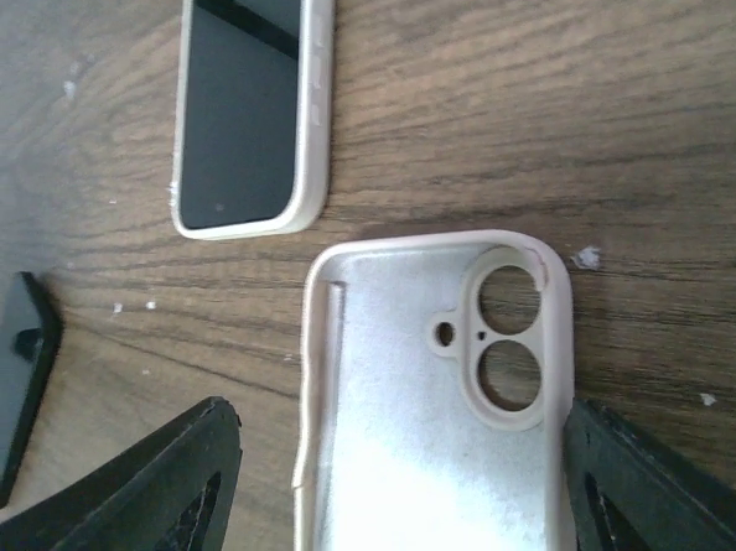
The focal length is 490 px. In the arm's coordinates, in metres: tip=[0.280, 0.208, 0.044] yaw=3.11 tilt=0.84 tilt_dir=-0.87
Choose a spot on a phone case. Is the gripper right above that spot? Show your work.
Phone case: pixel (411, 463)
Spot straight below the gripper: (476, 407)
Gap right in the picture ≈ -0.020 m
Gap up in the picture ≈ -0.017 m
Picture right, in the arm's axes = (cos(yaw), sin(yaw)) = (cos(3.11), sin(3.11)) = (-1.000, 0.032)
Picture up, in the arm's axes = (-sin(yaw), cos(yaw)) = (-0.032, -1.000)
Move = gap right × picture right + gap up × picture up = -0.020 × (-1.000, 0.032) + (-0.017) × (-0.032, -1.000) = (0.021, 0.016) m
Target = tip + move = (0.280, 0.208) + (0.021, 0.016) = (0.301, 0.224) m
Length of the move = √(0.021² + 0.016²) = 0.026 m
Lined up (within 0.02 m)? 0.026 ≥ 0.02, so no
